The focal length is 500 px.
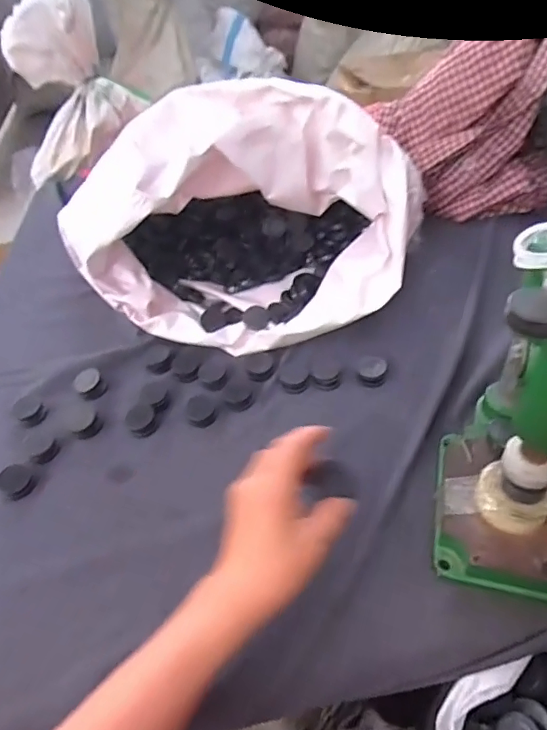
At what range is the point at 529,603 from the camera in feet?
1.289

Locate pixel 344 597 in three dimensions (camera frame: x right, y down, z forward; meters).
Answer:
(0.058, 0.189, 0.404)

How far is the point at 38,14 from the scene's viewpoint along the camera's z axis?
962 mm

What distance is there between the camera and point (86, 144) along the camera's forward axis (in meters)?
1.035

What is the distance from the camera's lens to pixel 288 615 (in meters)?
0.402

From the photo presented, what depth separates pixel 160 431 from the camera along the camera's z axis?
549 millimetres

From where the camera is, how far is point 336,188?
610mm

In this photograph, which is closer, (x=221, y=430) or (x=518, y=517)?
(x=518, y=517)

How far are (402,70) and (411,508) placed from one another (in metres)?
1.926

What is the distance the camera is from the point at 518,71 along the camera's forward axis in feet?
2.213

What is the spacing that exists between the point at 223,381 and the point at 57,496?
0.214 meters

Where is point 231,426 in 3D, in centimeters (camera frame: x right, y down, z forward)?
(-4.7, 6.9, 54.9)

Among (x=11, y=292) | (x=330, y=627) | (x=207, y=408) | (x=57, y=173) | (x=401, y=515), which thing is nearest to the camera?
(x=330, y=627)

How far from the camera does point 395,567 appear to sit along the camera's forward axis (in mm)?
418

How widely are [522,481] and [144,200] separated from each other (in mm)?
454

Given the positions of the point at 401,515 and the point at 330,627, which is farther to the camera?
the point at 401,515

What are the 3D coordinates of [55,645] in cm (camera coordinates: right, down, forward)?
(-17.8, 22.8, 40.3)

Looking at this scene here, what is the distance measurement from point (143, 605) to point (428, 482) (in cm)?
28.1

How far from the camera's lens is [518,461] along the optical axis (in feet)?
1.233

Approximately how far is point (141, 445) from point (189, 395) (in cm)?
8.0

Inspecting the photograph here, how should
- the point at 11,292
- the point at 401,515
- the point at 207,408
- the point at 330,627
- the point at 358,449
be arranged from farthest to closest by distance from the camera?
the point at 11,292, the point at 207,408, the point at 358,449, the point at 401,515, the point at 330,627

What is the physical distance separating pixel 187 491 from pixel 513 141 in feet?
2.198

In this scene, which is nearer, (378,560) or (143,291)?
(378,560)
